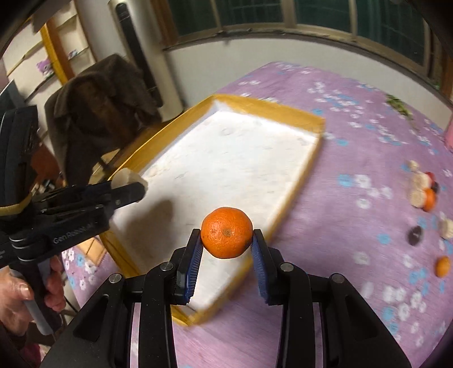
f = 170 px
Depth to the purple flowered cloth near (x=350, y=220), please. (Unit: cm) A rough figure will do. about 16 centimetres
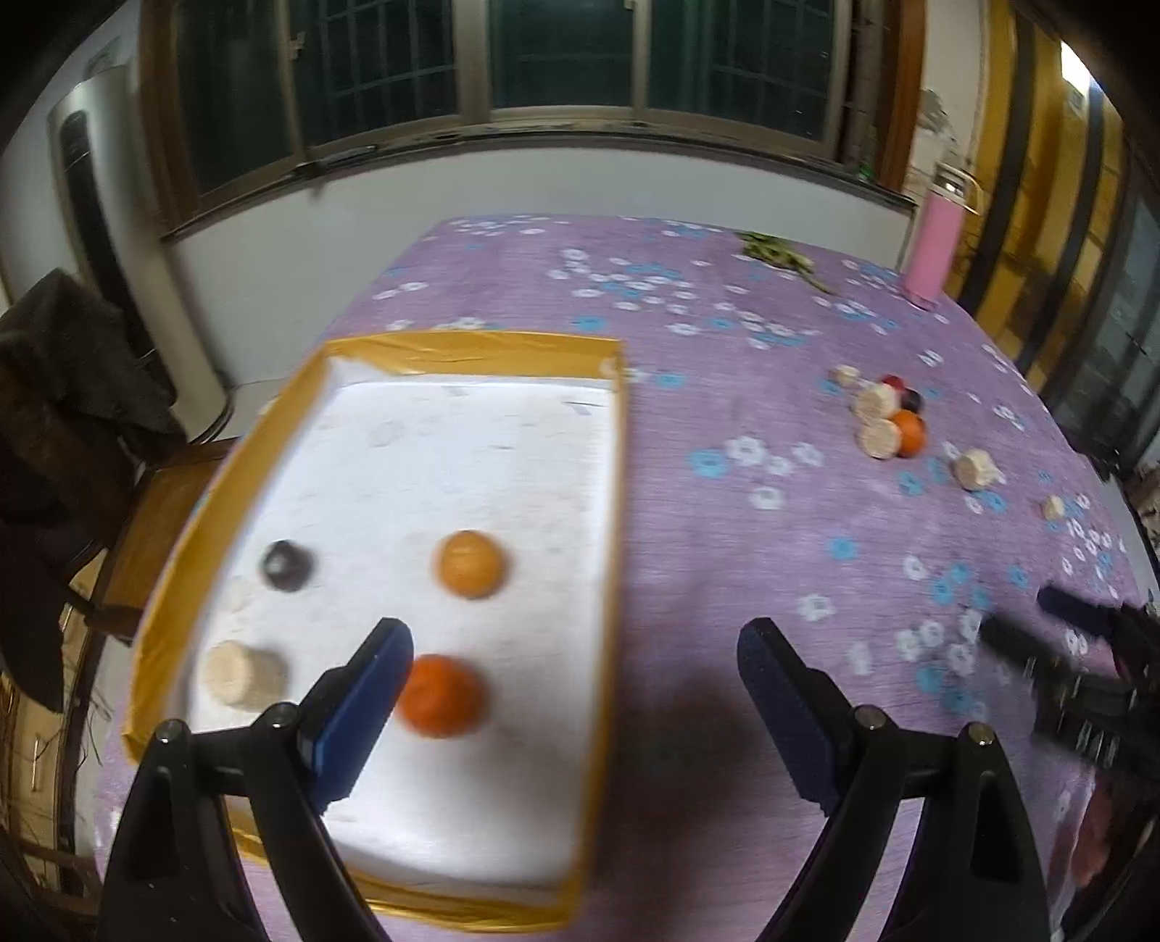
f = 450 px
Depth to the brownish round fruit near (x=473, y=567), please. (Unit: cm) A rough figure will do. about 19 centimetres
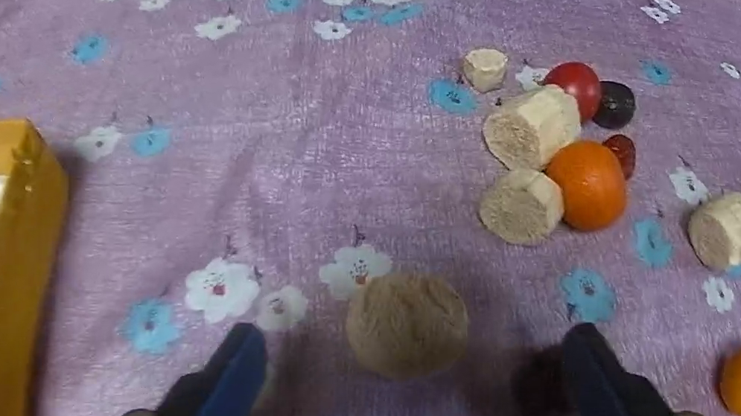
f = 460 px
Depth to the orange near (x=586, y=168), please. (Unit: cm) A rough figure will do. about 16 centimetres
